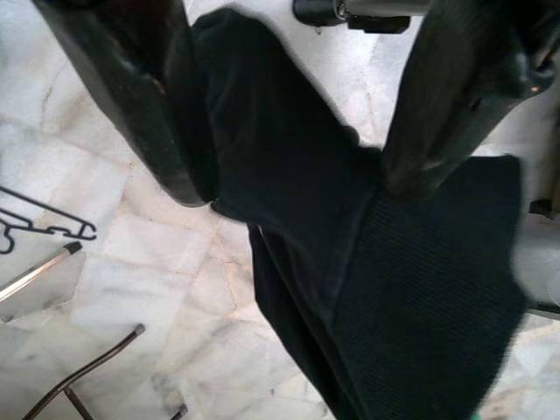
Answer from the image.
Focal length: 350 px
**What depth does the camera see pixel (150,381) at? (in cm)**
112.0

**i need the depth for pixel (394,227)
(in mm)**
107

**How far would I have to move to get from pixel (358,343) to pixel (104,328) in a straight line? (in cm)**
106.7

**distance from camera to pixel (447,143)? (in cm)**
7.0

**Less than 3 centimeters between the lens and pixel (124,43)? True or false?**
False

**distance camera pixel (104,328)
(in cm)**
99.7

